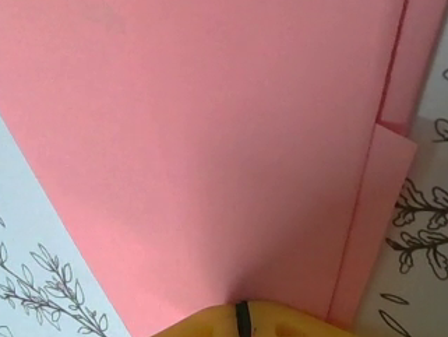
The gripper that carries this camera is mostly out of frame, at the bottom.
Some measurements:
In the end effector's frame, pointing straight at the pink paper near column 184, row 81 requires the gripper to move up.
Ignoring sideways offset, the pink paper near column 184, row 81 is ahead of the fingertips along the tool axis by 0.008 m.
